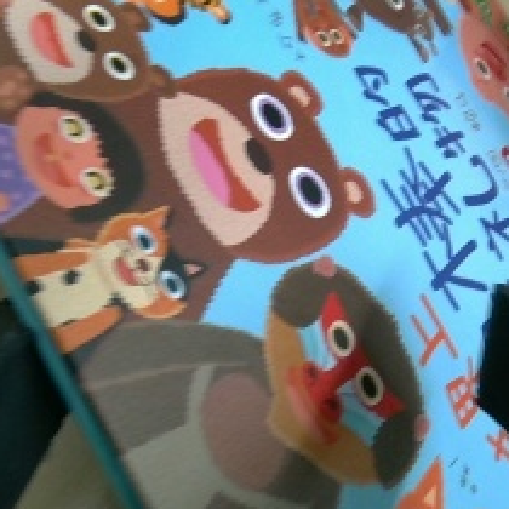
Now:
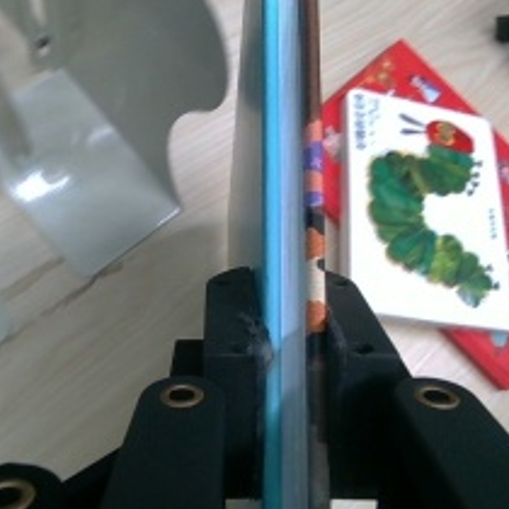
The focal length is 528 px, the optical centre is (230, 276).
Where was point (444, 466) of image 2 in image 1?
on the gripper
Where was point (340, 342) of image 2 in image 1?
on the gripper
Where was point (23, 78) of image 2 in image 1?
out of view
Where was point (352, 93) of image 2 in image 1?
out of view
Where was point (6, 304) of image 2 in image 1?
out of view
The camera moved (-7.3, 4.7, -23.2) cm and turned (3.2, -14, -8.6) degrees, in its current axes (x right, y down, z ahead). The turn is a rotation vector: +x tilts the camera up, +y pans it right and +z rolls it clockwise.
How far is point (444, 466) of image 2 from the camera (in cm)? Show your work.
Same point in image 1: it moves with the camera, so can't triangulate
Depth ≈ 5.8 cm
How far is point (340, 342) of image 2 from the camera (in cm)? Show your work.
Same point in image 1: it moves with the camera, so can't triangulate
Depth ≈ 8.0 cm
